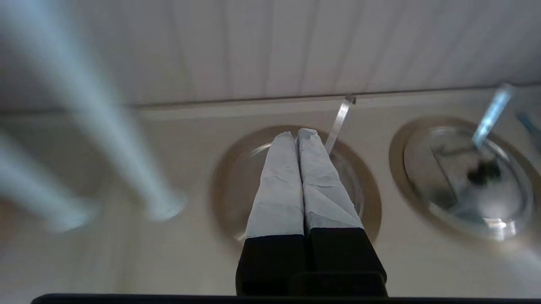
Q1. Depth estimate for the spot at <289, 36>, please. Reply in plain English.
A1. That's 47.4 cm.

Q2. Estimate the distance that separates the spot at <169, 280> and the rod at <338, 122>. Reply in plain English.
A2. That's roughly 42.8 cm.

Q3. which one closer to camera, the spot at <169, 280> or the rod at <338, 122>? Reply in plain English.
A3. The spot at <169, 280>, it seems.

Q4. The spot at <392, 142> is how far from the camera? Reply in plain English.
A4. Looks like 56.2 cm.

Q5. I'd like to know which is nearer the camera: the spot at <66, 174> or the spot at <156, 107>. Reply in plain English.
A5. The spot at <66, 174>, it seems.

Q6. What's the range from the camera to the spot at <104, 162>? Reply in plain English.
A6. The camera is 49.6 cm from the spot at <104, 162>.

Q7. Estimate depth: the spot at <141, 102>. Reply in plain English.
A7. Somewhere near 55.1 cm.

